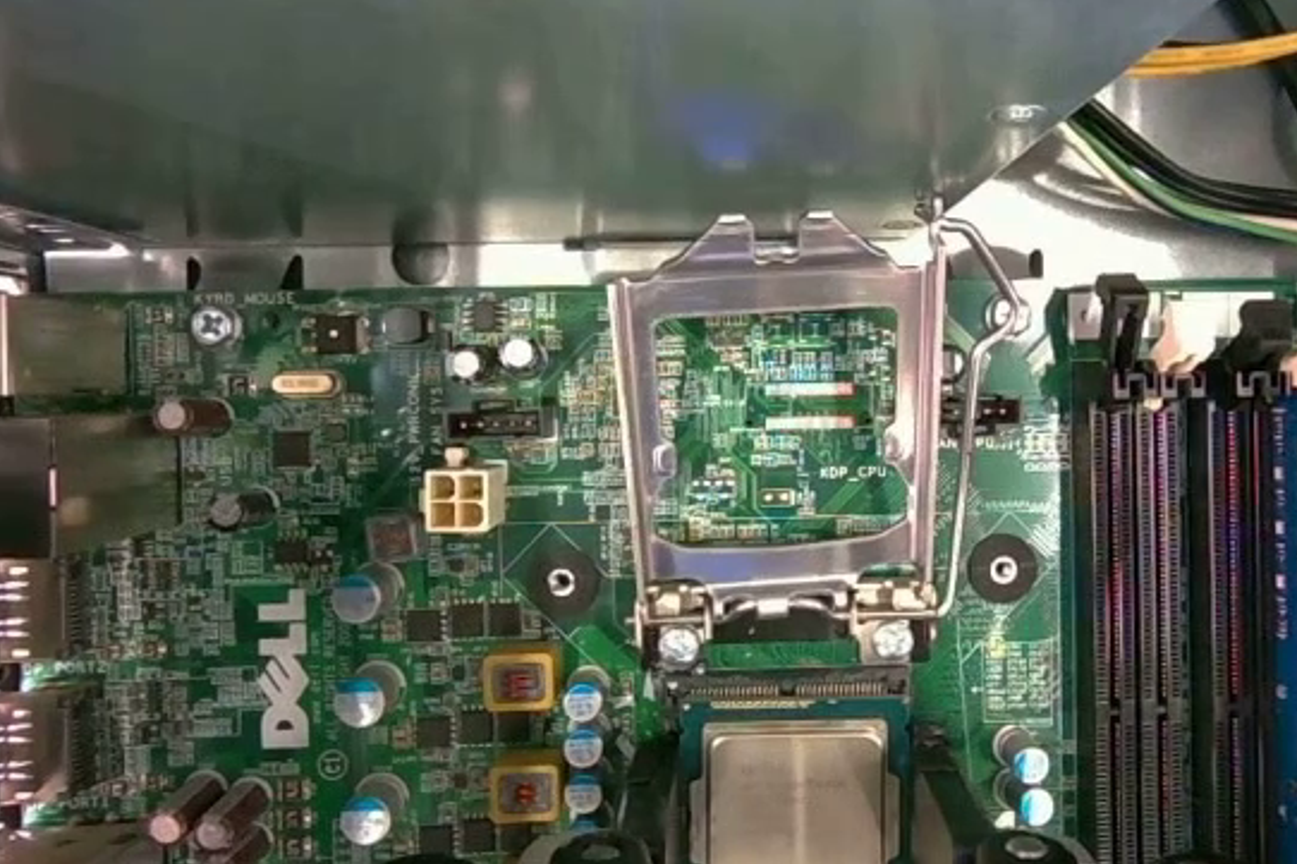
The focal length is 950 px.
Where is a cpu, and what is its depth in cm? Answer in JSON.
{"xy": [790, 822], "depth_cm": 15.1}
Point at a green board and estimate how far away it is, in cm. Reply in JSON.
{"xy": [281, 532], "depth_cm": 15.6}
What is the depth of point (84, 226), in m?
0.141
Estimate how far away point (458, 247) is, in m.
0.164
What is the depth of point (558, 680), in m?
0.155
